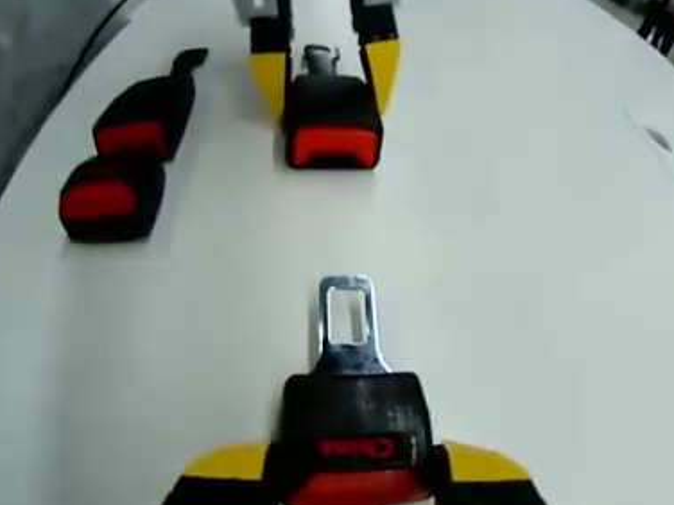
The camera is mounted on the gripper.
<question>How far from the camera would you say the spot at <397, 330> is?</question>
<answer>Its depth is about 0.154 m.</answer>
<question>how far away is the spot at <427, 235> from the camera in this shot</question>
<answer>Looks like 0.185 m.</answer>
<question>Determine whether the spot at <302, 333> is positioned at a distance of less than 0.33 m from the camera. (Y/N)</question>
<answer>Y.</answer>
